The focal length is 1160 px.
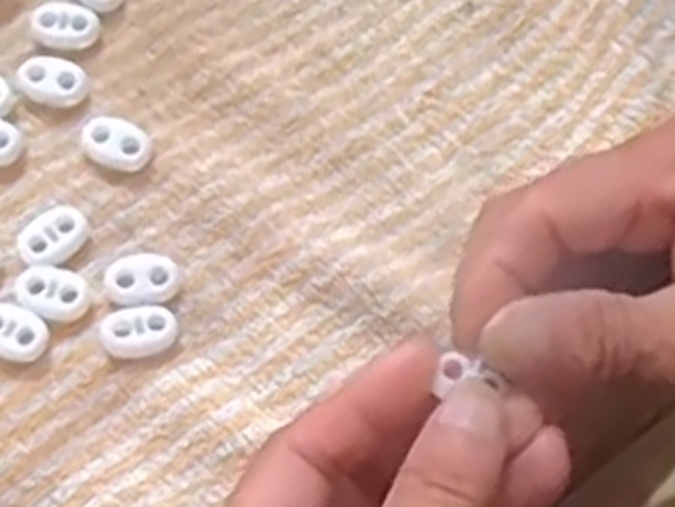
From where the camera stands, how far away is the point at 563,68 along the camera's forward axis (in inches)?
15.06

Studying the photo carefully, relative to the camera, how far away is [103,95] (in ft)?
1.208

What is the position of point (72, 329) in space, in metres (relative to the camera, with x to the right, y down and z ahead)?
(-0.079, 0.023, 0.339)

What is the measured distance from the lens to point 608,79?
1.231 ft

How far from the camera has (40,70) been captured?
362 millimetres

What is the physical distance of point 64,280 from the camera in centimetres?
33.9

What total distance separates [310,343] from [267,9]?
11.6 centimetres

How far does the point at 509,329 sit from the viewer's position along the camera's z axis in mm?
285

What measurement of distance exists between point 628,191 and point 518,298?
0.037 meters

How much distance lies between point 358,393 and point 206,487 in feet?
0.224

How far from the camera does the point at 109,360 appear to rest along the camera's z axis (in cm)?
33.4

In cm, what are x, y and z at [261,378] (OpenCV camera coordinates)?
(-2.2, 3.7, 33.8)

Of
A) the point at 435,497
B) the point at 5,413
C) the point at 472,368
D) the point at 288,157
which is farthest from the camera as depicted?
the point at 288,157

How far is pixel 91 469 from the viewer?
1.062ft

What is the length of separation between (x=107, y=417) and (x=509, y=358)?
0.390 feet

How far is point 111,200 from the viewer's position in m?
0.353

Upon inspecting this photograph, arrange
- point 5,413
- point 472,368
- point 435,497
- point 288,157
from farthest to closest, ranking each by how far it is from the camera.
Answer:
point 288,157 > point 5,413 > point 472,368 > point 435,497

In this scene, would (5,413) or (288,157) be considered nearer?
(5,413)

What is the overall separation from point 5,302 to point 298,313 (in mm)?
87

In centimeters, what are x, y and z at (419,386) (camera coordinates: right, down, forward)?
(2.0, 3.3, 28.5)

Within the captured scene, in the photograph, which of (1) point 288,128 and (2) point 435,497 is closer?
(2) point 435,497

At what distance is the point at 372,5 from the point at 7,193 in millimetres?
134

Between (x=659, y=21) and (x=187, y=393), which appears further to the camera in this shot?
(x=659, y=21)
